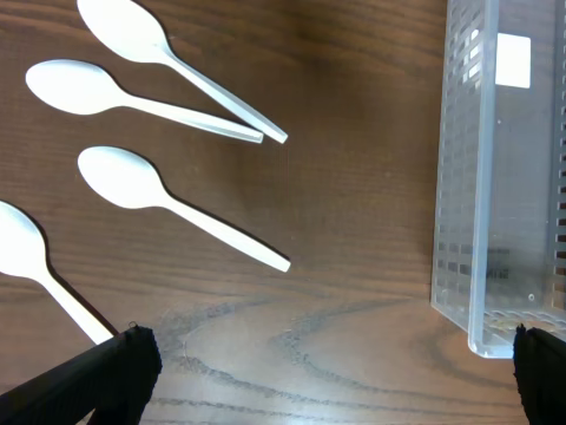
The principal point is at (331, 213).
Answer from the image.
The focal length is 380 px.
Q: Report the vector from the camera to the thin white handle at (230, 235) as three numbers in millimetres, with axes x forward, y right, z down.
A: 284, -75, 16
